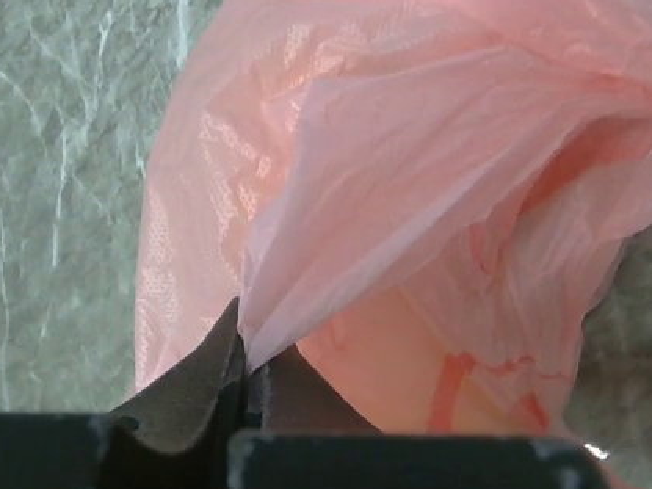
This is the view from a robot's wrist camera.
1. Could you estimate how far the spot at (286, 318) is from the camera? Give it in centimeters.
I'd estimate 11 centimeters.
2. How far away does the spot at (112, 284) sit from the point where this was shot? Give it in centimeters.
Around 34 centimeters.
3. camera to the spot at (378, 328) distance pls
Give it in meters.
The depth is 0.17 meters.
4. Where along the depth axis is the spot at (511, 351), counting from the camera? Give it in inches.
Its depth is about 7 inches.
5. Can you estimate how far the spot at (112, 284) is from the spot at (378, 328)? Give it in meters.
Around 0.22 meters, point to point.
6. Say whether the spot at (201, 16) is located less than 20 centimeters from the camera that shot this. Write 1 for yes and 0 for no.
0
